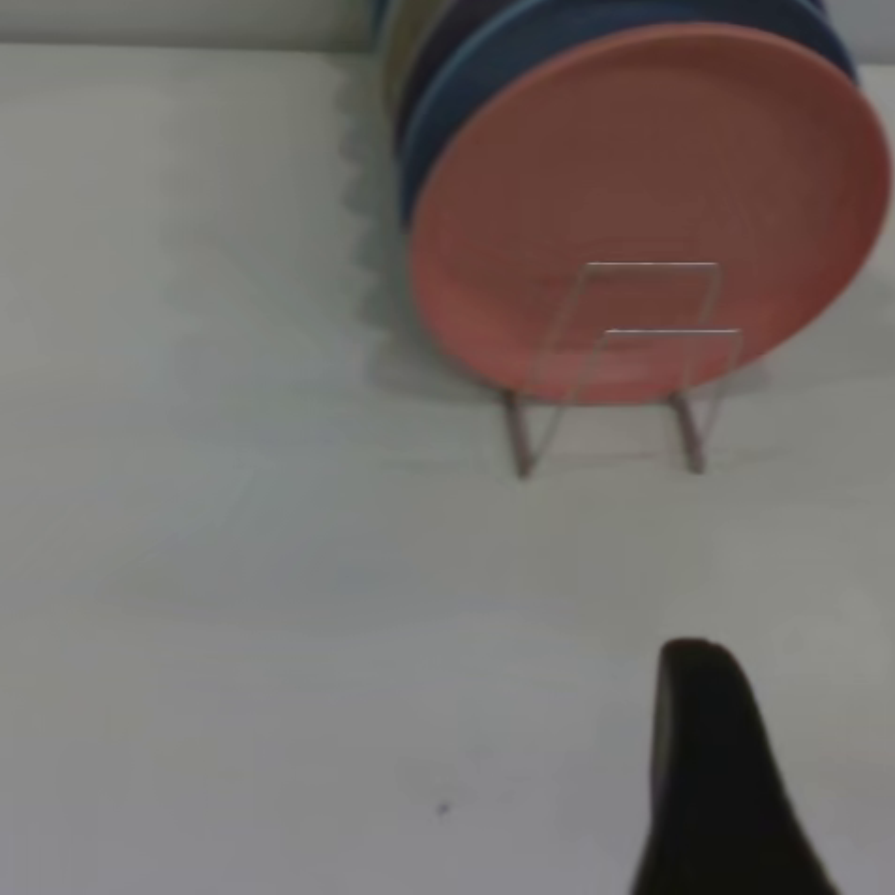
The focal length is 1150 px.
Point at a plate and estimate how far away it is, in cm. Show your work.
Location: (672, 143)
Edges: (411, 251), (888, 156)
Size in pixels = √((888 - 411)² + (251 - 156)²) = 486 px
Real size ≈ 19.1 cm
Distance from the camera = focal length · real size / size in pixels = 1150 · 19.1 / 486 = 45.2 cm
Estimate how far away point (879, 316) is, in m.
0.605
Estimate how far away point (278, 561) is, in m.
0.486
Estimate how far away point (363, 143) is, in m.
0.625
